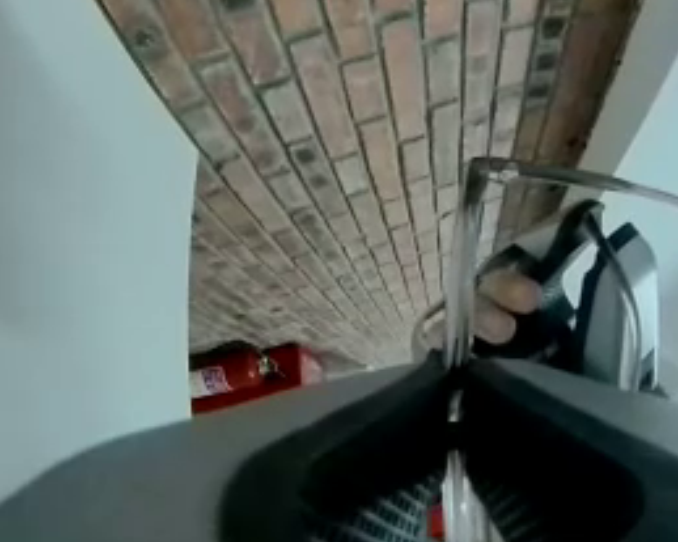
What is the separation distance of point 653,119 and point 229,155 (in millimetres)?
686

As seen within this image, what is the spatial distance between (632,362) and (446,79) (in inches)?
20.78

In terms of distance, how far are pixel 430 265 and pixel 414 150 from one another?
0.582m

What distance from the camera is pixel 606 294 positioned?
0.416 feet

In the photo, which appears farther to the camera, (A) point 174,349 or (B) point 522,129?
(B) point 522,129

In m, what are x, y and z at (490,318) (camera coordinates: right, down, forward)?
(0.063, 0.022, 0.161)

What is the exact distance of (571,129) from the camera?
27.37 inches

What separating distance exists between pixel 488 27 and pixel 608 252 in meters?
0.482

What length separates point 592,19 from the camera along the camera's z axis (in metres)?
0.437

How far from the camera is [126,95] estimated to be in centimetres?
44.1

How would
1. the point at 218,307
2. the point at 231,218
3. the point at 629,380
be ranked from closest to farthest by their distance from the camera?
the point at 629,380 → the point at 231,218 → the point at 218,307

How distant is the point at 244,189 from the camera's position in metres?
0.723

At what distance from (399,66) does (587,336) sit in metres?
0.488

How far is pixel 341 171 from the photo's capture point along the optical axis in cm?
71.8

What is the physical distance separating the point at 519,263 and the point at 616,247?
48 millimetres

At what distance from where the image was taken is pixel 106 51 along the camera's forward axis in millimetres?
396

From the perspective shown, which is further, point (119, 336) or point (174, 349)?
point (174, 349)

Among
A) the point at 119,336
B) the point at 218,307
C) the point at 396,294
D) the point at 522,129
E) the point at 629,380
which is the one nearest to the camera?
the point at 629,380

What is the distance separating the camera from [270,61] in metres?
0.480

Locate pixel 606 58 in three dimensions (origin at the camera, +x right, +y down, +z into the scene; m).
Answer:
(0.456, -0.364, 0.513)

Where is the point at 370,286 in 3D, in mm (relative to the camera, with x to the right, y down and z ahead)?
(97, 51, 1273)

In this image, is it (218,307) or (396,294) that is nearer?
(218,307)

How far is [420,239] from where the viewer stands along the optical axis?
3.401 feet
